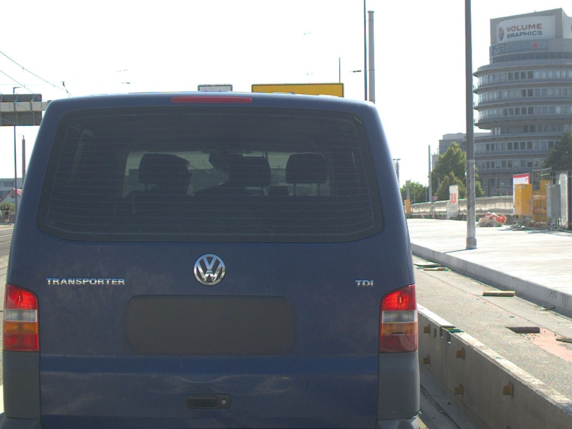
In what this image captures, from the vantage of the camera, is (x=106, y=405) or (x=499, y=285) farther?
(x=499, y=285)

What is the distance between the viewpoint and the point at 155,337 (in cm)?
503

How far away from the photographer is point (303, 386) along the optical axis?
16.4 feet

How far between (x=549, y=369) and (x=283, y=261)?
635cm

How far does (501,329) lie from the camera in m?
14.0

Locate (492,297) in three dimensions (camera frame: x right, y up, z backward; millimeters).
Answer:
(3184, -1283, -18983)

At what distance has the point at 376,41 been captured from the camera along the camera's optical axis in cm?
5977

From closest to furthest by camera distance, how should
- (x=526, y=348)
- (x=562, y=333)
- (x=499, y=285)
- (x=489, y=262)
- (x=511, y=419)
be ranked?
(x=511, y=419), (x=526, y=348), (x=562, y=333), (x=499, y=285), (x=489, y=262)

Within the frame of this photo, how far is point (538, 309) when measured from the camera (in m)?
17.1

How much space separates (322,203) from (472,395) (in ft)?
11.3

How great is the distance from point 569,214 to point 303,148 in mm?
33322

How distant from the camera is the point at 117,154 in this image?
16.7ft

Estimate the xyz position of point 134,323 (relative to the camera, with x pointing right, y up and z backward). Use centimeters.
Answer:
(-62, -44, -498)

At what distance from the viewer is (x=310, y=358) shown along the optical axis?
4.98 m

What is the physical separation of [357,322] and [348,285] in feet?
0.53

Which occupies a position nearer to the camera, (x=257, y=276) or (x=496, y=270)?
(x=257, y=276)

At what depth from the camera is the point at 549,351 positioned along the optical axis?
12.0m

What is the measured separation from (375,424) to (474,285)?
653 inches

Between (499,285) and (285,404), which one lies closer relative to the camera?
(285,404)

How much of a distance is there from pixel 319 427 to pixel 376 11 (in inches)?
2208

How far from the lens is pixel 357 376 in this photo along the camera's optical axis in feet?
16.5

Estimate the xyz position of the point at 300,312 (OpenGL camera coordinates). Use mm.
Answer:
(59, -399, -5009)

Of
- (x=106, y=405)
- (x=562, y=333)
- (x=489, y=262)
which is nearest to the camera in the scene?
(x=106, y=405)
